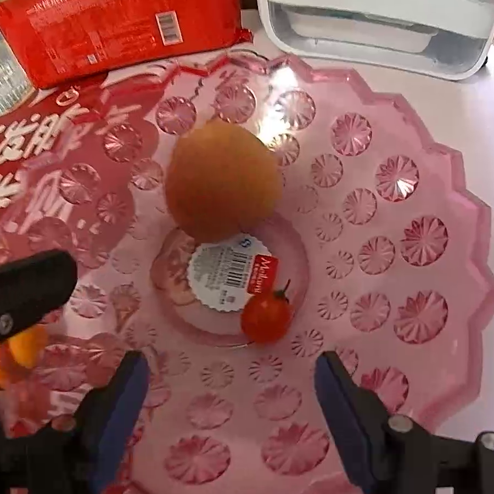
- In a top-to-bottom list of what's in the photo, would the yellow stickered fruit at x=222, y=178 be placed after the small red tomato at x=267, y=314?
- no
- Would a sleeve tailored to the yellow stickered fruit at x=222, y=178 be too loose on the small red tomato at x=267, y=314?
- yes
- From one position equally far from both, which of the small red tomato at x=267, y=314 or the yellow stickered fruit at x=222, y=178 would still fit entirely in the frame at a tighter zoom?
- the small red tomato
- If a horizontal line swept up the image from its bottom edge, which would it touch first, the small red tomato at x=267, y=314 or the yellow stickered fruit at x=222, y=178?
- the small red tomato
